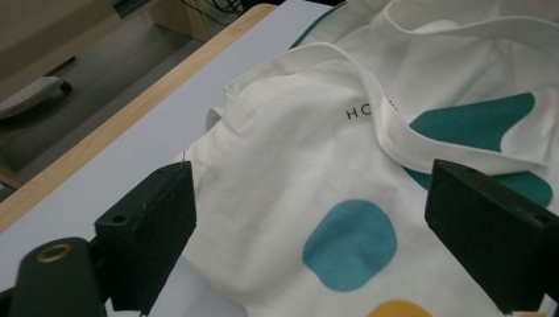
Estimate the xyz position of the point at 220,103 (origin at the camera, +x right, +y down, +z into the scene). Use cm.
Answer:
(-8.1, -7.6, 39.3)

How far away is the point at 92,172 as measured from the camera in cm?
36.2

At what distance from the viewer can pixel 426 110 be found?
10.24 inches

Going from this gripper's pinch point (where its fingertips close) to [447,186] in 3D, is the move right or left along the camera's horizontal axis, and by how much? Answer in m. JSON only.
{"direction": "right", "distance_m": 0.041}

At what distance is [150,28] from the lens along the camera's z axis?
184.2cm

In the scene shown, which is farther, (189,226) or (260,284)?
(260,284)

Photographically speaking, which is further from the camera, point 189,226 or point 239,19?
point 239,19

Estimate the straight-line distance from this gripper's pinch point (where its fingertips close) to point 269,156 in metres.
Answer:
0.105

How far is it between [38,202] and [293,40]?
41.0 cm

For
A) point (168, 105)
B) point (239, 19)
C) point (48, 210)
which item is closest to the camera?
point (48, 210)

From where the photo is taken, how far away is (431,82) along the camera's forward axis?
25.8cm

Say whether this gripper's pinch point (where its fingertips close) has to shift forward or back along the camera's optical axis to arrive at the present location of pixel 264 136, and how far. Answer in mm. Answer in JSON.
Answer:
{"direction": "forward", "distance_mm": 101}

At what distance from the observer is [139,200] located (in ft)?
0.230

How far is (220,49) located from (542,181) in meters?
0.470

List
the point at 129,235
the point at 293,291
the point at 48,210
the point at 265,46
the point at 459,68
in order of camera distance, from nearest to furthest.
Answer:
the point at 129,235 < the point at 293,291 < the point at 459,68 < the point at 48,210 < the point at 265,46

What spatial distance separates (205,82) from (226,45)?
0.121 meters

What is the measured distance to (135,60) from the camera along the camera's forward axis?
165.3 centimetres

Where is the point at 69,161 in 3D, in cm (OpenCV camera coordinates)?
(-30.3, 0.4, 40.9)

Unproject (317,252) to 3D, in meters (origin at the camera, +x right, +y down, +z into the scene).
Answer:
(0.028, 0.069, 0.211)

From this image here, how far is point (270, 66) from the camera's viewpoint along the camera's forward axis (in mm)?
243

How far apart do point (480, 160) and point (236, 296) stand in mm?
208

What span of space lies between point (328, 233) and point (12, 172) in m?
1.630

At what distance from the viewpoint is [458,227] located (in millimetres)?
82

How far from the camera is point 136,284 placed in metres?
0.064

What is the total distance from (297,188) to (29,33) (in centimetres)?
133.1

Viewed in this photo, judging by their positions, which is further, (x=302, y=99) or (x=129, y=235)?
(x=302, y=99)

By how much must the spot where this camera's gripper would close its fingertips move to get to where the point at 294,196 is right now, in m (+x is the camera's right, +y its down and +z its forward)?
(0.002, 0.021, 0.105)
